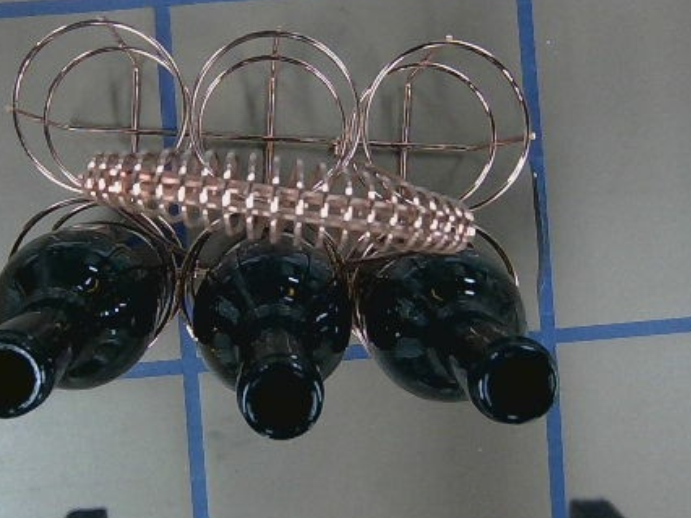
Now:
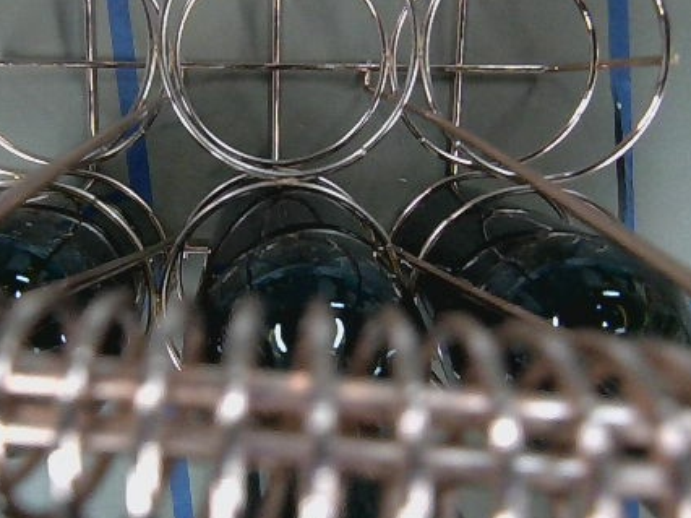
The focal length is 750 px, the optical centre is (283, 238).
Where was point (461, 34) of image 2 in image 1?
[406, 122]
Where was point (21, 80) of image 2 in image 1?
[86, 140]
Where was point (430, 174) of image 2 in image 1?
hidden
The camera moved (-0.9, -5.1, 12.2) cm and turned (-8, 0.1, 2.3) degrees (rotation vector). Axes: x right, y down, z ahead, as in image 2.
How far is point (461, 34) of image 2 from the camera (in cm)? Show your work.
In image 1: (406, 122)
Lens distortion: small
Corrected for the turn = (406, 122) rotated by (8, -0.1, -2.3) degrees = (402, 7)
Shift in x = 402 - 461 = -59 px
Pixels from centre = 402 - 283 = 119 px
Depth = (focal length · move right - pixels from centre · move ahead) / shift = (750 · (-0.9) - 119 · 12.2) / (-59) = (-675 - 1451.8) / (-59) = -2126.8 / (-59) = 36.0 cm
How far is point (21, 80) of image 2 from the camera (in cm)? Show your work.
In image 1: (86, 140)
Lens distortion: small
Corrected for the turn = (86, 140) rotated by (8, -0.1, -2.3) degrees = (73, 39)
Shift in x = 73 - 21 = 52 px
Pixels from centre = 73 - 283 = -210 px
Depth = (focal length · move right - pixels from centre · move ahead) / shift = (750 · (-0.9) - (-210) · 12.2) / 52 = (-675 - (-2562)) / 52 = 1887 / 52 = 36.3 cm
